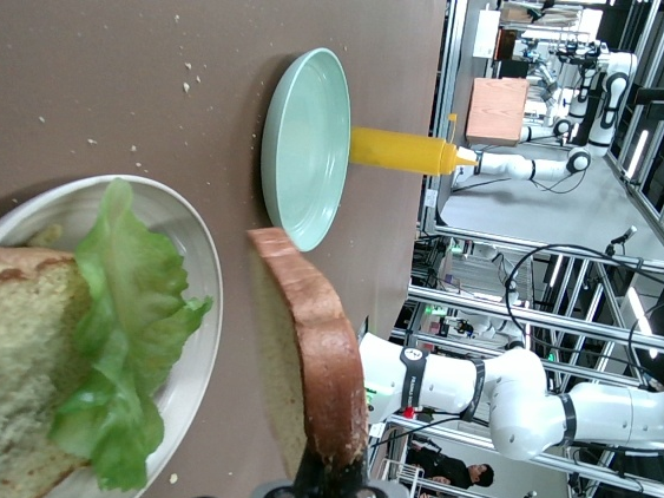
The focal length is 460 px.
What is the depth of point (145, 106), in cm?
26.4
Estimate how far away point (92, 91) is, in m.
0.228
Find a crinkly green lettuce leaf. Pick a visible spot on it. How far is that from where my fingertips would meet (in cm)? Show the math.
Where the fingertips would meet: at (336, 461), depth ≈ 16.4 cm
Crinkly green lettuce leaf: at (137, 327), depth ≈ 21.5 cm
Forward = object depth − fingertip depth = 21.5 − 16.4 = 5.1 cm
Right of the fingertips ≈ -9.7 cm
Down from the fingertips ≈ -4.4 cm
Straight-line distance = √(forward² + right² + down²) = √(5.1² + (-9.7)² + (-4.4)²) = 11.8 cm
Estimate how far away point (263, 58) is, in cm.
37.9
